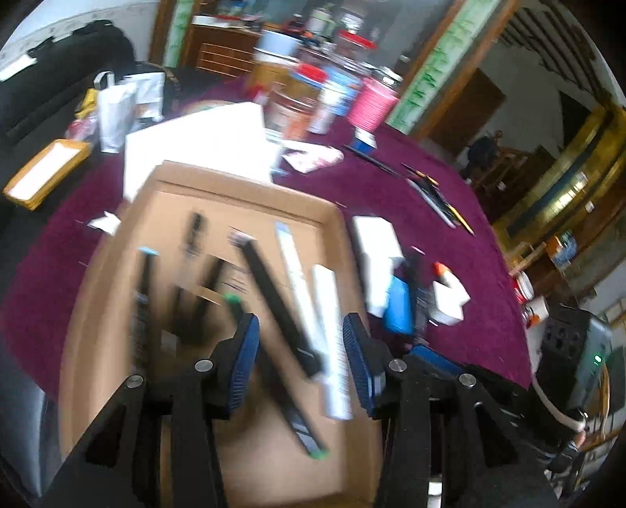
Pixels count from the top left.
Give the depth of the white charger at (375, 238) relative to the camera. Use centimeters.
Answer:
~28.4 centimeters
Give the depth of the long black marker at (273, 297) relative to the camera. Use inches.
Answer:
~7.7 inches
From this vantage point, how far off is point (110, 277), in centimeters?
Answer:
~13.7 centimeters
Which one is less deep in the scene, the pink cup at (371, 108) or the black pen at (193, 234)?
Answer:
the black pen
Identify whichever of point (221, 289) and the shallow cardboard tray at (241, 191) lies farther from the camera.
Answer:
the shallow cardboard tray at (241, 191)
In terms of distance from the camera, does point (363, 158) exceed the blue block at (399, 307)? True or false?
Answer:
true
